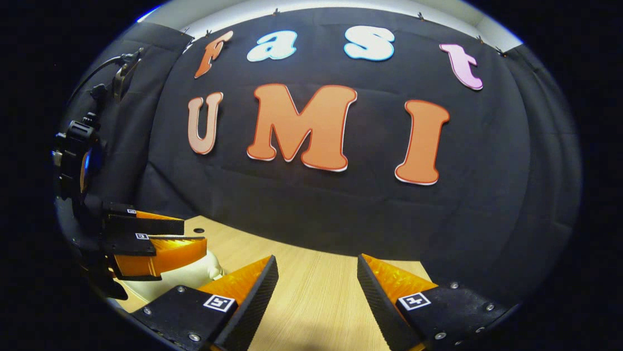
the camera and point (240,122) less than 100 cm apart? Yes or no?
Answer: Yes
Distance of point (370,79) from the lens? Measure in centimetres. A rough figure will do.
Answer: 50 cm
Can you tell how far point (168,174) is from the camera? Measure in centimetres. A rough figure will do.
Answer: 80 cm
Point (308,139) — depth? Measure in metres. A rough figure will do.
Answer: 0.58 m
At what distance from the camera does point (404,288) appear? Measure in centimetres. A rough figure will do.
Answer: 8 cm
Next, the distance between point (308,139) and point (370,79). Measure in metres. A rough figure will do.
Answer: 0.31 m
